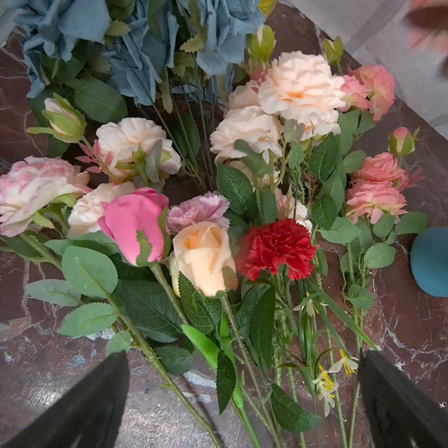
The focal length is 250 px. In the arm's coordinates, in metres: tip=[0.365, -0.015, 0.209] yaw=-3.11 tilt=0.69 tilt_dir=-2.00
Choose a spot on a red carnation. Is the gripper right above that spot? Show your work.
Red carnation: at (276, 245)
Where the gripper would land: (191, 306)
Error right in the picture ≈ 0.064 m
Error up in the picture ≈ 0.048 m
Picture right, in the arm's axes = (cos(yaw), sin(yaw)) = (cos(-3.11), sin(-3.11)) = (-1.000, -0.032)
Picture up, in the arm's axes = (-sin(yaw), cos(yaw)) = (0.032, -1.000)
Move = error right × picture right + error up × picture up = 0.064 × (-1.000, -0.032) + 0.048 × (0.032, -1.000) = (-0.062, -0.050) m
Target = tip + move = (0.365, -0.015) + (-0.062, -0.050) = (0.303, -0.065) m
Distance to move = √((-0.062)² + (-0.050)²) = 0.080 m
Lined up (within 0.02 m)? 0.080 ≥ 0.02, so no
